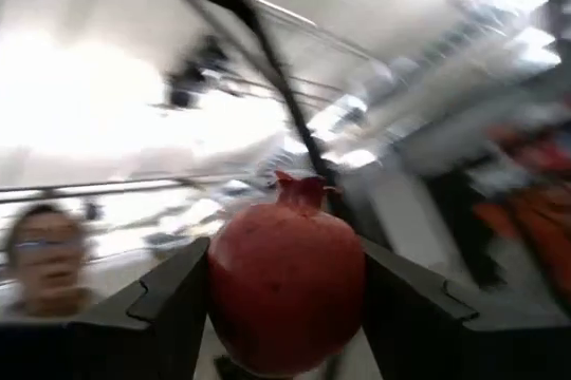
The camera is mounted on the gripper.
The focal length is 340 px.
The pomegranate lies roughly 27 mm from the fingertips.
